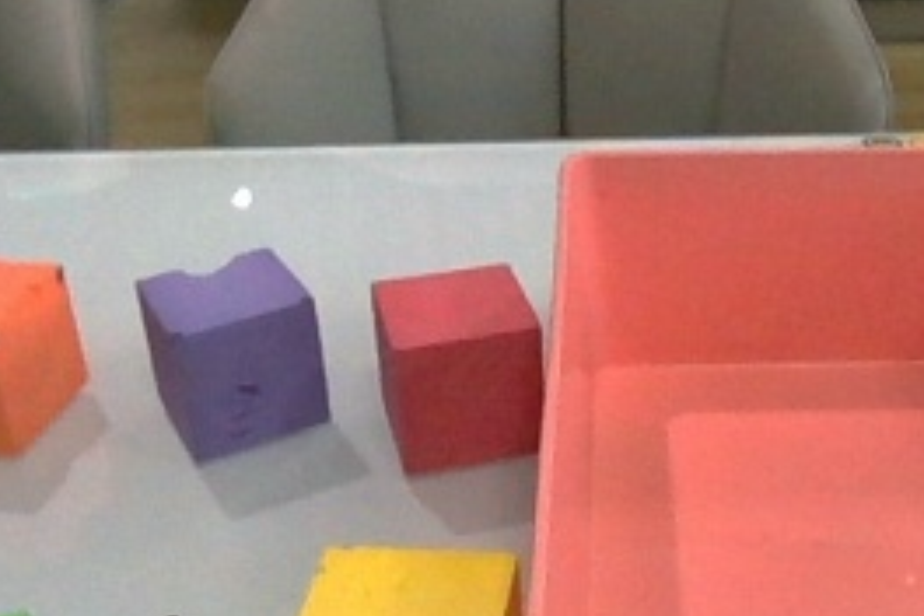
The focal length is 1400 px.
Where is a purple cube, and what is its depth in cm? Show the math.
Pixel: (232, 334)
Opposite edges: (217, 271), (260, 444)
Size in the image = sqrt((260 - 217)^2 + (444 - 271)^2) = 178 px
Actual size: about 7.4 cm
Depth = focal length * actual size / size in the image = 1400 * 7.4 / 178 = 58.2 cm
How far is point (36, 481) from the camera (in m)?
0.570
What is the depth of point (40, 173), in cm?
84.9
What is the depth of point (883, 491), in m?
0.549
